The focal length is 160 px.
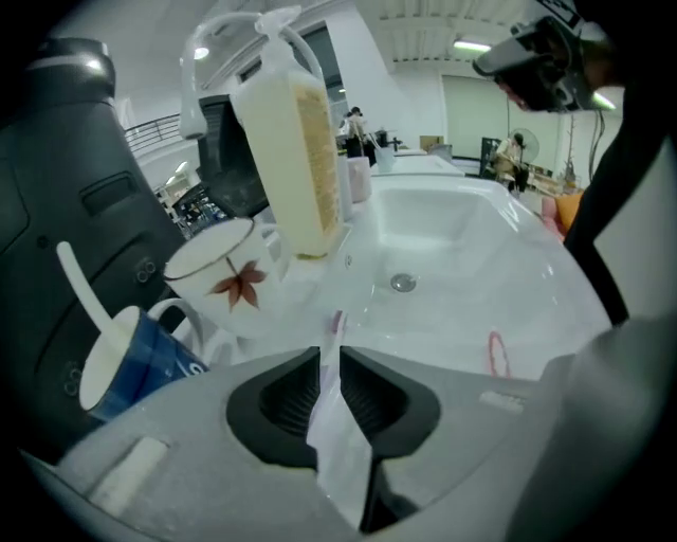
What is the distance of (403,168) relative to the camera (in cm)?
64.8

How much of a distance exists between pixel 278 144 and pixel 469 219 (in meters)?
0.46

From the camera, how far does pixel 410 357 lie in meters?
0.23

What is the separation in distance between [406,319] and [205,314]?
313 millimetres

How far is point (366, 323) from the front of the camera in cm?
29.8

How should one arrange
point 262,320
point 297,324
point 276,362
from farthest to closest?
point 297,324 → point 262,320 → point 276,362

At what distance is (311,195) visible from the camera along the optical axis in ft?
0.55

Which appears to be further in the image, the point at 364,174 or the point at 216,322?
the point at 364,174

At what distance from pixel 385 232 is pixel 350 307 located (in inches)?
11.50

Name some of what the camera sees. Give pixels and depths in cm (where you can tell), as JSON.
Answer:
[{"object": "toothbrush", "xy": [79, 277]}, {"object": "blue cup", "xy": [138, 354]}, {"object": "white mug", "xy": [227, 279], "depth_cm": 8.6}]

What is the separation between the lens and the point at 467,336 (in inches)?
9.10

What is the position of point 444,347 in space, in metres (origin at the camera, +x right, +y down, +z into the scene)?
(0.194, 0.141, 0.231)

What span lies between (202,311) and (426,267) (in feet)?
1.40

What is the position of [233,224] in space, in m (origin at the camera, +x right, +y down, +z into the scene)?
(-0.085, -0.036, 0.119)

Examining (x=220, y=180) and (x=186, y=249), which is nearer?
(x=186, y=249)

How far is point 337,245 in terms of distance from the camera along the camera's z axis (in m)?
0.24

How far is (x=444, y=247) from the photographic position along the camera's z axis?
39.6 cm

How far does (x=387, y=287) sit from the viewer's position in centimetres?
35.4
